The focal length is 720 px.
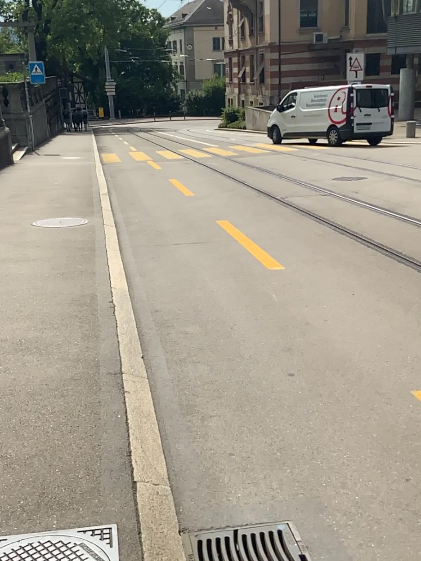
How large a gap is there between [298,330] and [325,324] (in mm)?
204

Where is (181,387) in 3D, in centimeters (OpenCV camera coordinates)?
(-16, 58, 385)

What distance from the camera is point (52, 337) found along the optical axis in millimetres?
4537

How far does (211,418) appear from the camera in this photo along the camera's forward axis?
3491 millimetres

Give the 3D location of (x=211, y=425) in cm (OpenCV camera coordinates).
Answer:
(0, 69, 342)

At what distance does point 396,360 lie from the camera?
4109mm

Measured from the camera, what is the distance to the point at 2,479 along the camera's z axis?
9.24 ft

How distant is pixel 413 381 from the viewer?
152 inches

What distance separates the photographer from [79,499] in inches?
105

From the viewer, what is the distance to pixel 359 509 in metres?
2.72

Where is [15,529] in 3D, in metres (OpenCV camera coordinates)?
(-0.67, 0.86, 2.46)

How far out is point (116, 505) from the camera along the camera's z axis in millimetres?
2611

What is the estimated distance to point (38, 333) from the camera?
15.1 ft
